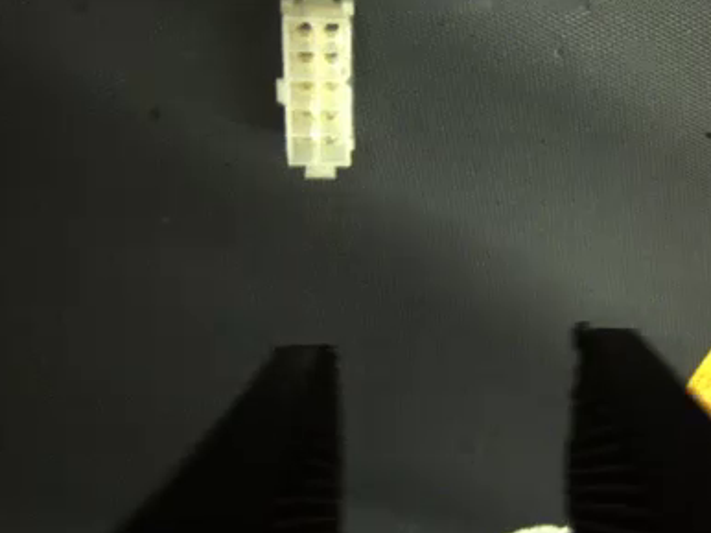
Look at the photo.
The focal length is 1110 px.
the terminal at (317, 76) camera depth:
0.170 m
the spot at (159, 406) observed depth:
0.207 m
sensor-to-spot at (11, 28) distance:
0.179 m
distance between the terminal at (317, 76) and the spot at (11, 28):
0.048 m
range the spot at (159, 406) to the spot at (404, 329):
0.046 m
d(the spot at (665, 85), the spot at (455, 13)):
0.037 m
